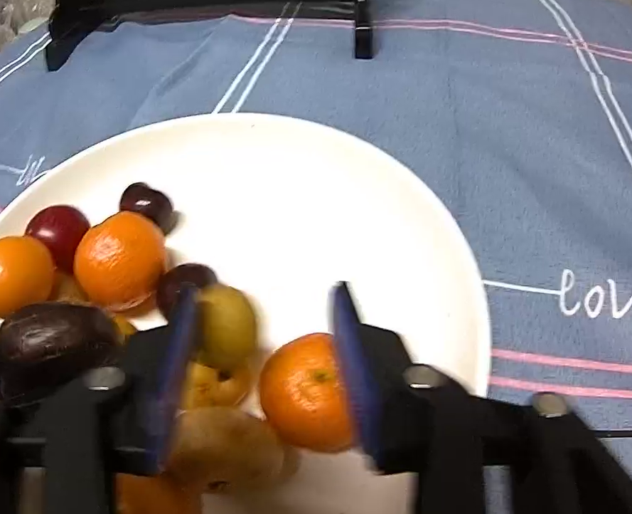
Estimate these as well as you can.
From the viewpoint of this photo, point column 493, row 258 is two hundred eighteen millimetres away.
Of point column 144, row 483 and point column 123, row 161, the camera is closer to point column 144, row 483.
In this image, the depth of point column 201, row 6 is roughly three hundred ninety-five millimetres.
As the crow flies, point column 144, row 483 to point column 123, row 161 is one hundred eighty-six millimetres.
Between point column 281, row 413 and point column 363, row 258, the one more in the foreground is point column 281, row 413.
